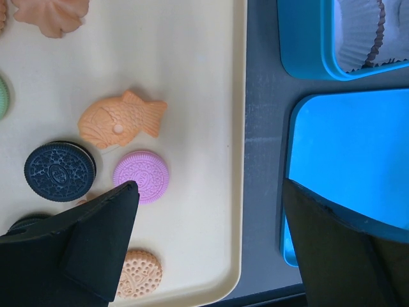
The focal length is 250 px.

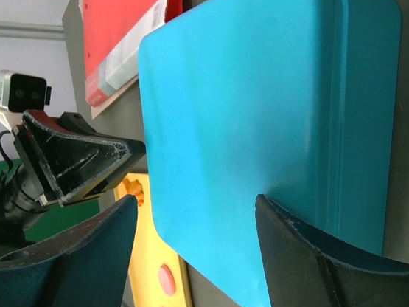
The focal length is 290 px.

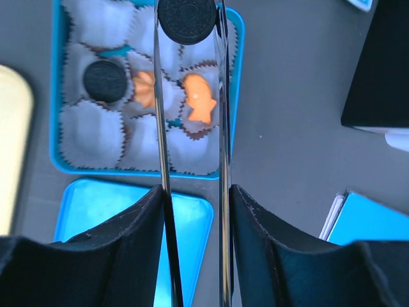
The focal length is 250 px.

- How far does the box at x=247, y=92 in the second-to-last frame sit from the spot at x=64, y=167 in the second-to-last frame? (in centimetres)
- 21.0 cm
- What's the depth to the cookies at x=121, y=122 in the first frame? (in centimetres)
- 17.5 cm
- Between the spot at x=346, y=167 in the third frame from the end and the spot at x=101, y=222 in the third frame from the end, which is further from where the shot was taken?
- the spot at x=346, y=167 in the third frame from the end
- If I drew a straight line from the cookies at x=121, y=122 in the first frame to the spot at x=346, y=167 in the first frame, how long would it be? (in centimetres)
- 22.4 cm
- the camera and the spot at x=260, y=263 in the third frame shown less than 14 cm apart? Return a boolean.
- true
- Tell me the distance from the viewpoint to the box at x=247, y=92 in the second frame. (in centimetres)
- 14.2 cm
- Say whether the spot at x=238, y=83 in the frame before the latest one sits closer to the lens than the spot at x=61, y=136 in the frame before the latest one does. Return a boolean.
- true
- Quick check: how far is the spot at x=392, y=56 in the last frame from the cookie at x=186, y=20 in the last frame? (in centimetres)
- 31.5 cm
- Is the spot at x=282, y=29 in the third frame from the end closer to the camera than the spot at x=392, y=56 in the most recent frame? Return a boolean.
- true
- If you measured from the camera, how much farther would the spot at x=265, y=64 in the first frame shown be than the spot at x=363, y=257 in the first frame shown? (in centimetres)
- 13.6 cm
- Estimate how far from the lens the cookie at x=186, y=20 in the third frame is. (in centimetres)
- 13.0 cm
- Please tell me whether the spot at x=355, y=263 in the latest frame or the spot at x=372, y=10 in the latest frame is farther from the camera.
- the spot at x=372, y=10 in the latest frame
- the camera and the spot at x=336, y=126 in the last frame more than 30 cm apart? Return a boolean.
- true
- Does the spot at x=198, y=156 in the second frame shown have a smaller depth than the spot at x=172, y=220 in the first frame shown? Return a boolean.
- true
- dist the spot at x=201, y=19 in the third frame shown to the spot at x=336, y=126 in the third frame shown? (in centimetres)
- 31.4 cm
